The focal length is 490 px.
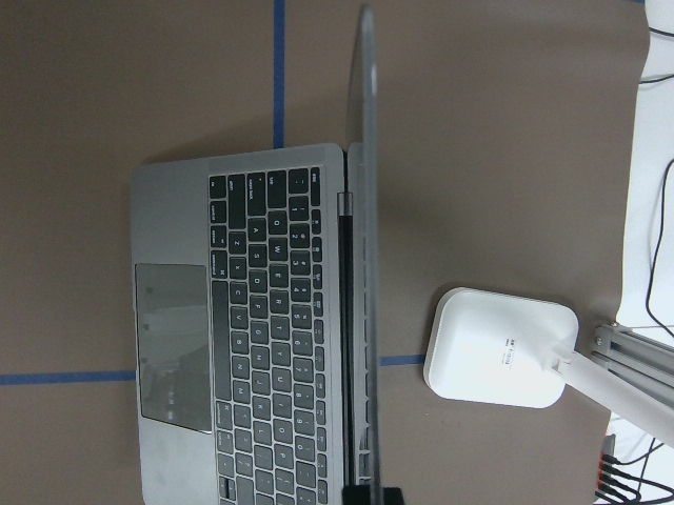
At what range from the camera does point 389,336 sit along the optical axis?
1.588 ft

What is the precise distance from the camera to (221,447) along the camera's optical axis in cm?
38.8

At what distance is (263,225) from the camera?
14.15 inches

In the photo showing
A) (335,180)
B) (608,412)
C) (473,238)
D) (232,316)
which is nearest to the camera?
(335,180)

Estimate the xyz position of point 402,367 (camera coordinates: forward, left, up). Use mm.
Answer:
(490, -66, -114)

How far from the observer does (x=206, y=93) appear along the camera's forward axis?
428 mm

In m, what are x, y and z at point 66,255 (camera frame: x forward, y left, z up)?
(0.421, 0.233, -0.001)

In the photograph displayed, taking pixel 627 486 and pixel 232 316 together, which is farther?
pixel 627 486

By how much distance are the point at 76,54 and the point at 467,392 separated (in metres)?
0.473

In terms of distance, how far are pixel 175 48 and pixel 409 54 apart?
210 millimetres

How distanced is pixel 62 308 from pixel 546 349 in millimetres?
465

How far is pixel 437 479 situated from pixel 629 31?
0.505 metres

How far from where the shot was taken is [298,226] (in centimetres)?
34.8

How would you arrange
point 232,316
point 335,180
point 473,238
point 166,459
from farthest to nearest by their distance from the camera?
point 473,238
point 166,459
point 232,316
point 335,180

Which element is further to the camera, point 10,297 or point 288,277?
point 10,297

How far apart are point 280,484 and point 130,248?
9.21 inches

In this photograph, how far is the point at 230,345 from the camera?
1.245 feet

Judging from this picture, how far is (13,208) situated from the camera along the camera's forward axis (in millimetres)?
409

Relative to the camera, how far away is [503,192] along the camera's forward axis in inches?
19.35

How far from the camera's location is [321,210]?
0.340m

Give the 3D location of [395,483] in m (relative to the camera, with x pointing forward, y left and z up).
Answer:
(0.502, -0.060, -0.236)

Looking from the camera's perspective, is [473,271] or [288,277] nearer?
[288,277]

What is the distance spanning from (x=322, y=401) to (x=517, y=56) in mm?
377
